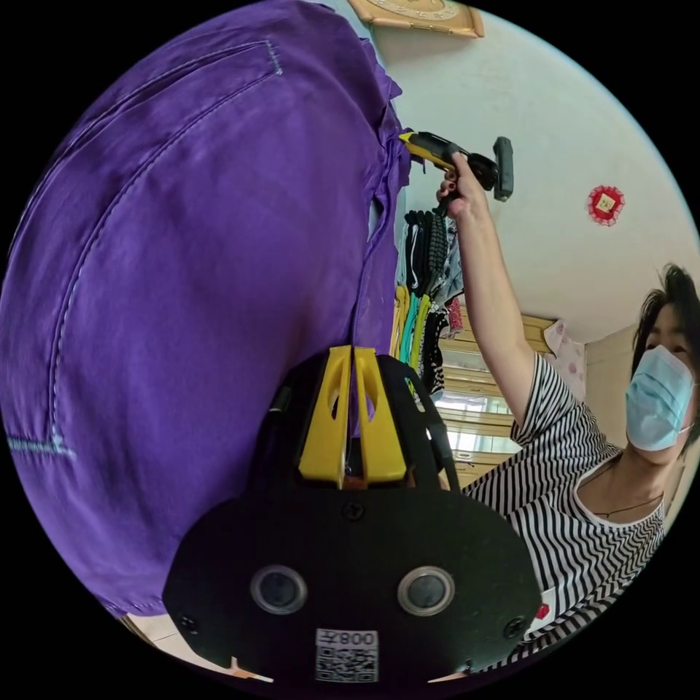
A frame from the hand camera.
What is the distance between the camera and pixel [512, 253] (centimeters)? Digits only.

113.8

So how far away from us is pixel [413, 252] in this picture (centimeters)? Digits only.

94.2

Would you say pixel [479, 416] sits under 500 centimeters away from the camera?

Yes

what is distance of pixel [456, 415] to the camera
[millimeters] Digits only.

2076

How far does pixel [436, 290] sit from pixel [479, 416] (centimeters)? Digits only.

174.4

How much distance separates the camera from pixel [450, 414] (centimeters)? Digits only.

209.9

